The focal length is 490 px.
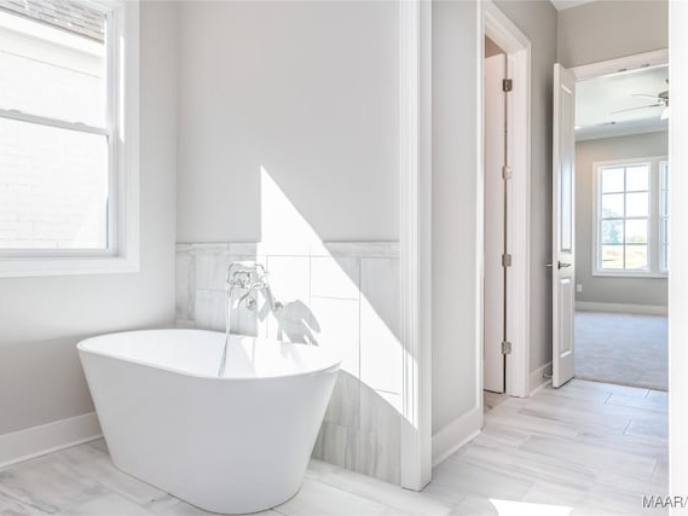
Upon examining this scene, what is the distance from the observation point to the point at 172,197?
314 centimetres

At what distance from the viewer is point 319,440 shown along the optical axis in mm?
2375

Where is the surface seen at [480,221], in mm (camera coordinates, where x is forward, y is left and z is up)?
(2794, -773, 205)

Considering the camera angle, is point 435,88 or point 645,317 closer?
point 435,88

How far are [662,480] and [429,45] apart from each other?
217 cm

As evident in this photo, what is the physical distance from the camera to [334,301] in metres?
2.34

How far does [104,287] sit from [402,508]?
1.97m

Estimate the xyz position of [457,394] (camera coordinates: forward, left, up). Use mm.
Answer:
(2593, -597, -718)

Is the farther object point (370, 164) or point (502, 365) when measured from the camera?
point (502, 365)

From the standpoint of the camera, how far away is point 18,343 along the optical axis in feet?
7.87

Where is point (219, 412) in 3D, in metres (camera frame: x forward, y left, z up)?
(1.77, 0.45, -0.56)

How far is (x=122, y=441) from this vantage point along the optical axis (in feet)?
7.20

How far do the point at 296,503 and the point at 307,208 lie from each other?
1.33 meters

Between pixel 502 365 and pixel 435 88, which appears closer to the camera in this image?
pixel 435 88

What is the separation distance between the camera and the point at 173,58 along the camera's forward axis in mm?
3122

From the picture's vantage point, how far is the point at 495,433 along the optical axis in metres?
2.74

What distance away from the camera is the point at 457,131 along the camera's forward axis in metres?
2.60

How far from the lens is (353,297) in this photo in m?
2.28

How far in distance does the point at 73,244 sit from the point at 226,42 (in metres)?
1.46

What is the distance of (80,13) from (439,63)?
2031 millimetres

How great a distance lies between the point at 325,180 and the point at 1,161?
1631 mm

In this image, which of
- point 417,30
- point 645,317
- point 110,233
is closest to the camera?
point 417,30

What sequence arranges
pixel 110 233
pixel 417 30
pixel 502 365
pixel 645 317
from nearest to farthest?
pixel 417 30
pixel 110 233
pixel 502 365
pixel 645 317
